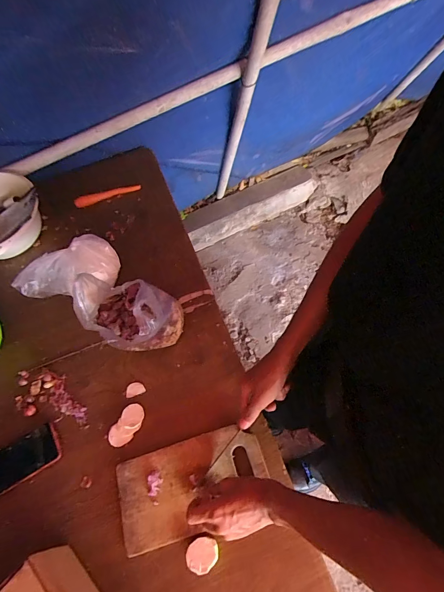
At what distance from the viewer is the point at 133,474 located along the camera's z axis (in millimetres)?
567

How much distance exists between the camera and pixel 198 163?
1.32 meters

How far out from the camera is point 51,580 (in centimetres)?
44.4

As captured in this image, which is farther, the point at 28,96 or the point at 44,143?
the point at 44,143

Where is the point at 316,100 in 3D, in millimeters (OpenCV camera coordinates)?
(357, -741, 1244)

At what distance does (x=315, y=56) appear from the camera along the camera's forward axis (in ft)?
3.33

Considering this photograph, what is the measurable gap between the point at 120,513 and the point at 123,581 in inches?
3.53

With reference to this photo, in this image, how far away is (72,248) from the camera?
675 millimetres

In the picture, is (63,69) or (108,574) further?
(63,69)

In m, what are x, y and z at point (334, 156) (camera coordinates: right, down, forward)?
(0.643, -0.797, 1.883)

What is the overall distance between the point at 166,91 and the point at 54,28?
340 mm

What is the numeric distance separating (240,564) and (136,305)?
0.43 m

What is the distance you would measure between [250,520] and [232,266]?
1334mm

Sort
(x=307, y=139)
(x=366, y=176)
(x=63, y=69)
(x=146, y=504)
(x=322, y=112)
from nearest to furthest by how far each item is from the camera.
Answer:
(x=146, y=504) < (x=63, y=69) < (x=322, y=112) < (x=307, y=139) < (x=366, y=176)

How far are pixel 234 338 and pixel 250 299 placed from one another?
0.21 m

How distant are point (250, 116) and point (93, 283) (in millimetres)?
862

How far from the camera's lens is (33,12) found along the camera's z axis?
1.817ft

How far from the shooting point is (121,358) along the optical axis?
69.0 centimetres

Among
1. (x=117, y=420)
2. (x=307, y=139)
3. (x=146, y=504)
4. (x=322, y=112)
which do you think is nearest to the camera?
(x=146, y=504)

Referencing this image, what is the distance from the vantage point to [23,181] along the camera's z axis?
0.89 metres

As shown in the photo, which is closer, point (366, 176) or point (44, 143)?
point (44, 143)

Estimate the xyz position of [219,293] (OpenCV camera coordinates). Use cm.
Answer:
(-1.2, -1.4, 162.0)

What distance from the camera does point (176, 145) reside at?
113.7 cm
